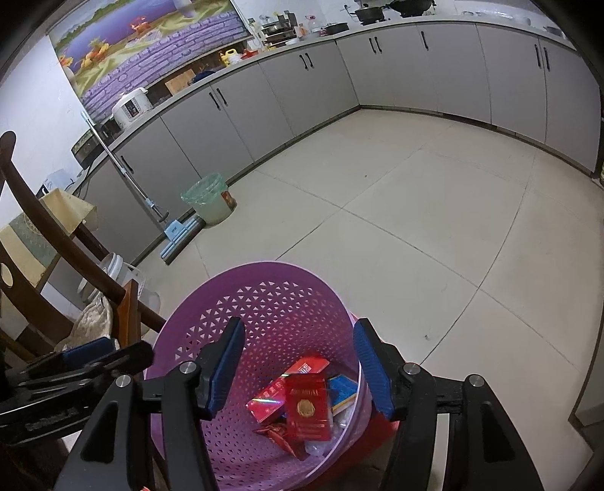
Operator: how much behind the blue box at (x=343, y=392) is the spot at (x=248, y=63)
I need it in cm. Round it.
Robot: 89 cm.
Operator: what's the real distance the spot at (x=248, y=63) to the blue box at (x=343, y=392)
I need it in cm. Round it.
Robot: 173 cm.
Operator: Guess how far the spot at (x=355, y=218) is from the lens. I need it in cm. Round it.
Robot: 85 cm.
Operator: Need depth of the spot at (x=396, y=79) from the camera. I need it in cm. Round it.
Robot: 129 cm.
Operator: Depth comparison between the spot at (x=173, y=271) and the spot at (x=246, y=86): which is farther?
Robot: The spot at (x=246, y=86).
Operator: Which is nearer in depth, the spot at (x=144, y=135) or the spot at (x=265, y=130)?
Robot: The spot at (x=144, y=135).
